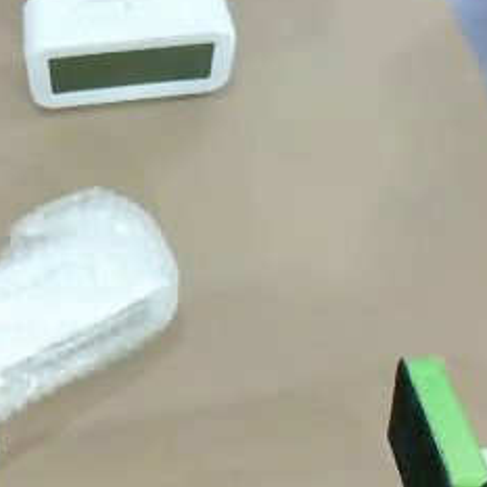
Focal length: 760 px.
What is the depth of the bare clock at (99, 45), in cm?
48.2
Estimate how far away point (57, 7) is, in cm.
47.6
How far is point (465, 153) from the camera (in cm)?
53.0
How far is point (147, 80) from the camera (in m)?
0.510
